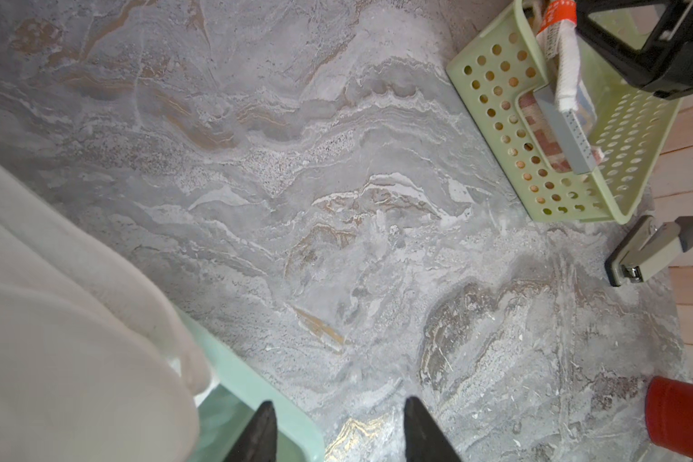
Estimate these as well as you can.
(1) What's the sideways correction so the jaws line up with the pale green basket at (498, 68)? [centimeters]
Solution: right 14.3 cm
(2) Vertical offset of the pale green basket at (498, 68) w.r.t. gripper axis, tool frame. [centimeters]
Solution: up 9.4 cm
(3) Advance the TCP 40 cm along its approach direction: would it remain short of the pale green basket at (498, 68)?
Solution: no
